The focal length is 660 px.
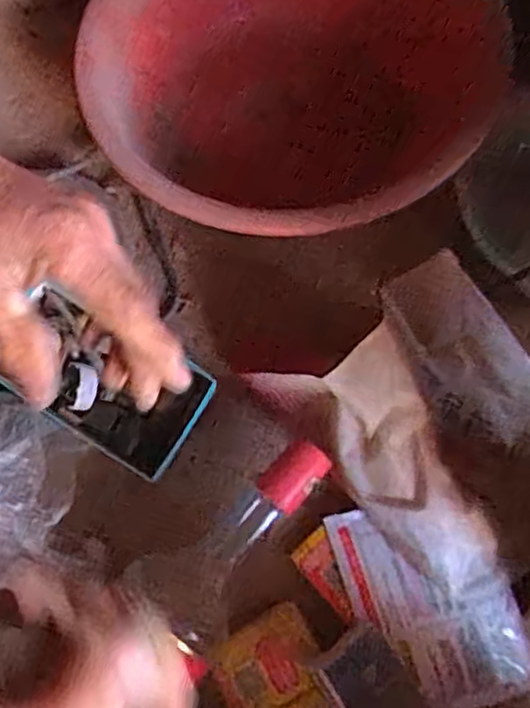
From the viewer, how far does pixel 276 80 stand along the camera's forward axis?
69.5 cm

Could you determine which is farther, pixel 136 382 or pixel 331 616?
pixel 331 616

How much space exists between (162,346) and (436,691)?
34.6cm

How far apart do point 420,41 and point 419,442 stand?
1.307ft

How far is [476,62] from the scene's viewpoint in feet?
2.07

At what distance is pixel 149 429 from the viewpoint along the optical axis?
53.5 cm

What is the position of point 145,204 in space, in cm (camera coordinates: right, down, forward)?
(-10.7, -13.4, 57.3)

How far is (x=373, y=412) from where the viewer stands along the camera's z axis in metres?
0.47

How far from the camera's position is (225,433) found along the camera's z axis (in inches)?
21.29

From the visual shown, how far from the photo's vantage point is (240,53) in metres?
0.69

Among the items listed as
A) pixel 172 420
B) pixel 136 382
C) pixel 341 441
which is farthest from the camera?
pixel 172 420

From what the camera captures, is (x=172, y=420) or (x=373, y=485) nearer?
(x=373, y=485)

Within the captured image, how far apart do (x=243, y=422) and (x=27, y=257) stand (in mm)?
286

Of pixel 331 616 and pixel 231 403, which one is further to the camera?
pixel 231 403

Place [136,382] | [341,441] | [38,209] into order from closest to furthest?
[38,209] → [136,382] → [341,441]

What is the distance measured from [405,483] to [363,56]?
1.429 feet

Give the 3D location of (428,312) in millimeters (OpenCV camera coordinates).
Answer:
(126, -33, 522)

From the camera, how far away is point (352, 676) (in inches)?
18.26

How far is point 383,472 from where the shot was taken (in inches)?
18.52

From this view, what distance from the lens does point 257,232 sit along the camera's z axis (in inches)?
19.25

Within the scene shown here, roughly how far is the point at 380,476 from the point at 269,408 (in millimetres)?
115

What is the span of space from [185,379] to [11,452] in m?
0.20

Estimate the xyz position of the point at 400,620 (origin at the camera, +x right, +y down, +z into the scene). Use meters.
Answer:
(0.098, 0.194, 0.499)
